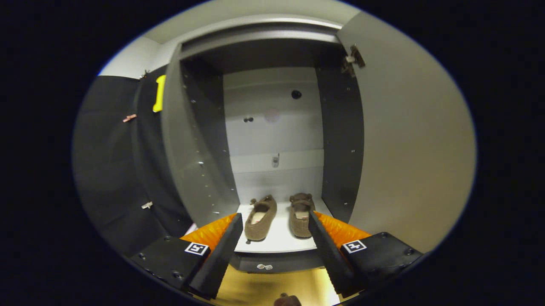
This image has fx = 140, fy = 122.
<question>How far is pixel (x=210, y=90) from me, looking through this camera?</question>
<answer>The camera sees pixel (x=210, y=90) at a depth of 33.2 cm.</answer>
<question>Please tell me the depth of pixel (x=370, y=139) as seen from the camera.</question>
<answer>Pixel (x=370, y=139) sits 20.5 cm from the camera.</answer>
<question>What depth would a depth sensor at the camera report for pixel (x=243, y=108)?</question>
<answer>The photo places pixel (x=243, y=108) at a depth of 45.5 cm.</answer>
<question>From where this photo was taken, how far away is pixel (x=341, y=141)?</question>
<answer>The distance between the lens and pixel (x=341, y=141) is 33.1 cm.</answer>
